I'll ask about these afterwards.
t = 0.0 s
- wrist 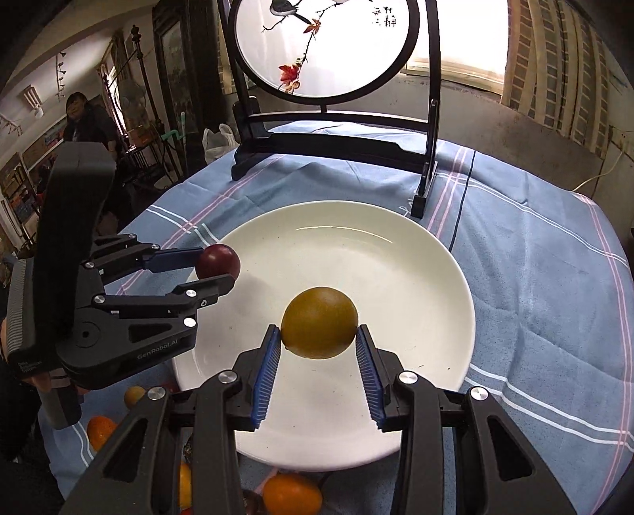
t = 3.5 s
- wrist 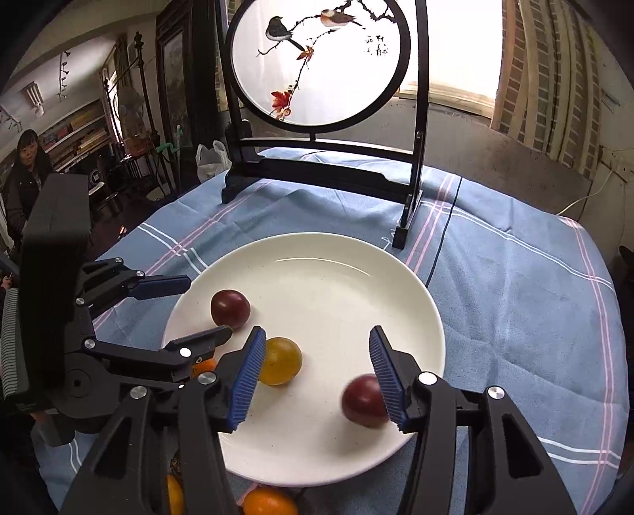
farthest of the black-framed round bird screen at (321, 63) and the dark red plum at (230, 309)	the black-framed round bird screen
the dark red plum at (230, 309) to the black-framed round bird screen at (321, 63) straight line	34.5cm
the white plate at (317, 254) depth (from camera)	28.1cm
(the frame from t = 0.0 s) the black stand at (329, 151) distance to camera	36.8cm
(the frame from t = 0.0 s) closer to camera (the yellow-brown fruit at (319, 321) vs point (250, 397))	point (250, 397)
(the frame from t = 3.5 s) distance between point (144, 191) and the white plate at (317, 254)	296.9cm
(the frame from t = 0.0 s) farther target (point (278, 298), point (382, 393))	point (278, 298)
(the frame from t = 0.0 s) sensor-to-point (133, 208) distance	215.9cm
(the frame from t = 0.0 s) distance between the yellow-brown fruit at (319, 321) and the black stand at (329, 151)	34.0cm
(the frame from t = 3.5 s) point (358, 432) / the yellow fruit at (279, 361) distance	8.2cm
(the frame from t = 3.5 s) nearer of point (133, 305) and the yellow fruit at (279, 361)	the yellow fruit at (279, 361)
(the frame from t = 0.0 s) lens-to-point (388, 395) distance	7.0cm
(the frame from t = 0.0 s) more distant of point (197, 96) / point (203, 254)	point (197, 96)
